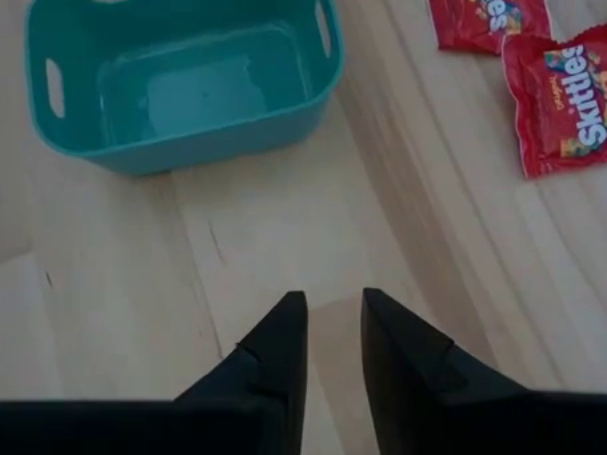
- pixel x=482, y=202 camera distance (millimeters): 252
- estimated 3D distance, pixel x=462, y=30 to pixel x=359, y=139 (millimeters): 92
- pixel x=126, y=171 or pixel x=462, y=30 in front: pixel x=126, y=171
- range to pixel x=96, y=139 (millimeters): 250
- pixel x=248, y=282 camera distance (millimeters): 244
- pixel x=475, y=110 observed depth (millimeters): 264
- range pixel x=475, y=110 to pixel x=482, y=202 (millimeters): 57
